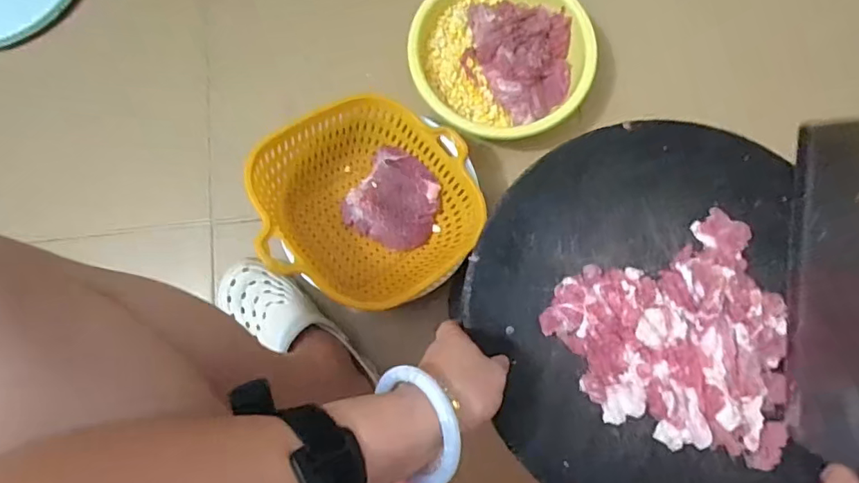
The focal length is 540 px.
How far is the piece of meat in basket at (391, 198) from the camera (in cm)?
64.2
